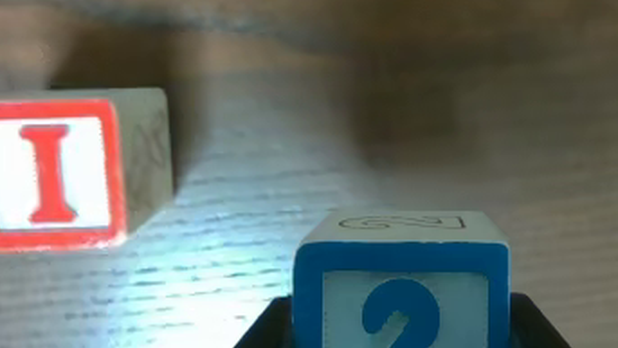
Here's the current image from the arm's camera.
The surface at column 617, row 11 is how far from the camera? roughly 13 centimetres
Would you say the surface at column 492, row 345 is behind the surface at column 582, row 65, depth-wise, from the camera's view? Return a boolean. false
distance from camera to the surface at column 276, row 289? roughly 15 centimetres
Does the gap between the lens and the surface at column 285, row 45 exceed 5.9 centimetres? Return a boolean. true
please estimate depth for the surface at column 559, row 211 roughly 14 centimetres
